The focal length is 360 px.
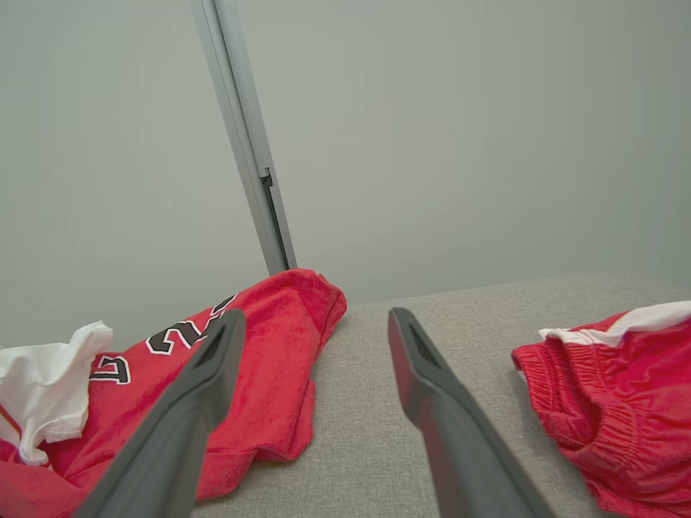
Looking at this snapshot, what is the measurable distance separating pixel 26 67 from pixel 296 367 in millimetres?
773

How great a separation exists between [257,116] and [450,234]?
42.3 cm

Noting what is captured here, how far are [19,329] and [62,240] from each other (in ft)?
1.019

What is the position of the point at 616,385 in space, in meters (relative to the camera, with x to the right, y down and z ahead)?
(0.164, 0.077, 0.221)

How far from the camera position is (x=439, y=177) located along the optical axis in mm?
679

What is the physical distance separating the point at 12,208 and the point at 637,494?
102.3cm

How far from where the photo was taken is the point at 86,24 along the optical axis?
1.917 feet

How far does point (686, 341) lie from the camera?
228 mm

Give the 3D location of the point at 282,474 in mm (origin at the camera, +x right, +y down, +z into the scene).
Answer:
(-40, 139, 215)

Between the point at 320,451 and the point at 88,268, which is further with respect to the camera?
the point at 88,268

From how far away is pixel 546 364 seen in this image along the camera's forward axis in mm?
246

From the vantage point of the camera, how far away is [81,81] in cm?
61.3

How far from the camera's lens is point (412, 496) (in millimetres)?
196

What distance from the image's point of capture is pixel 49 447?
21.9cm

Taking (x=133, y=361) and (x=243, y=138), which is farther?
(x=243, y=138)

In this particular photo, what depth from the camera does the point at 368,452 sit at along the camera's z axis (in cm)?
22.4

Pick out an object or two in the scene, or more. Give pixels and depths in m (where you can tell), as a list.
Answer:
- jersey (151, 388)
- shorts (656, 403): 0.193 m

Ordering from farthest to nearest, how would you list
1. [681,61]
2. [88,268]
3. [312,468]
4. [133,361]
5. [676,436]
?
[88,268] > [681,61] > [133,361] > [312,468] > [676,436]
